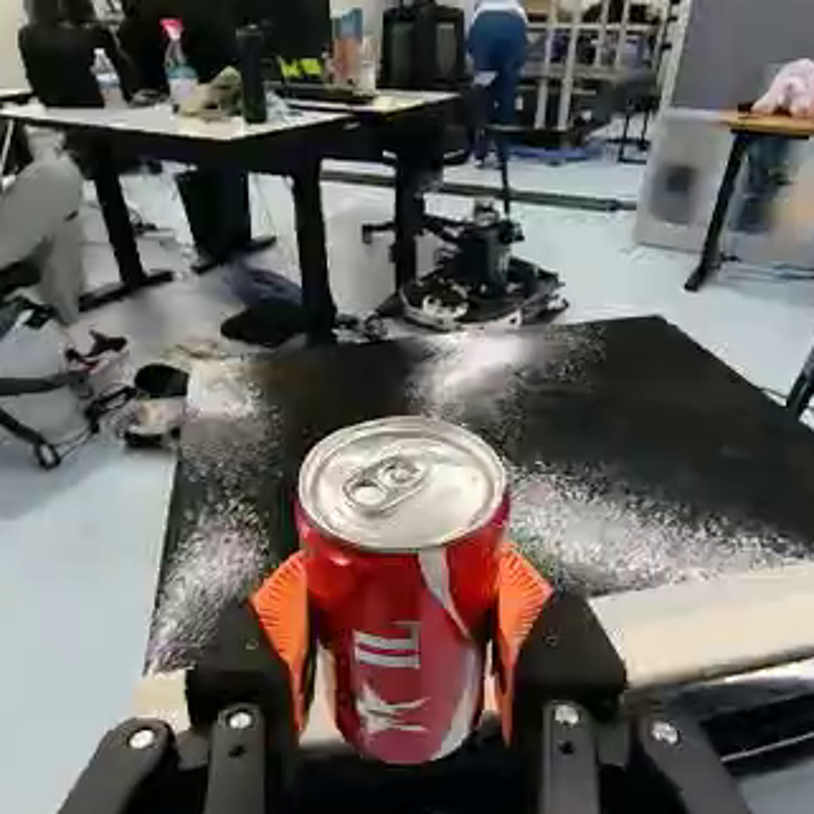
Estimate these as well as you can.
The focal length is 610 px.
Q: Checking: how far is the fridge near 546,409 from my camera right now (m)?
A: 0.483 m
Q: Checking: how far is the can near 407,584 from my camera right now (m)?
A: 0.156 m
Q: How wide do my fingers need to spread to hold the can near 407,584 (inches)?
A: 2.0 in
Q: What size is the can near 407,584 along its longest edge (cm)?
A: 11.4 cm
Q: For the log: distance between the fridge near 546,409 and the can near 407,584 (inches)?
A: 14.0 in
